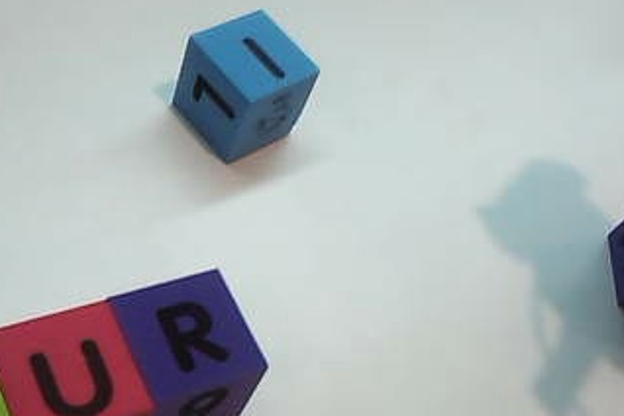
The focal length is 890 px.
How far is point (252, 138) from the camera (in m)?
0.478
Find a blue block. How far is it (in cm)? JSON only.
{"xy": [246, 81], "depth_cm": 45.0}
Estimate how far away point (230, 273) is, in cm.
44.3
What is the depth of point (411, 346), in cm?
44.5
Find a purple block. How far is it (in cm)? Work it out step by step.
Position in the image: (193, 346)
Opposite edges: (141, 370), (254, 339)
Apparent span = √((254 - 141)² + (370 - 339)²) = 117 px
Actual span ≈ 4.9 cm
Depth = focal length × actual span / apparent span = 890 × 4.9 / 117 = 37.3 cm
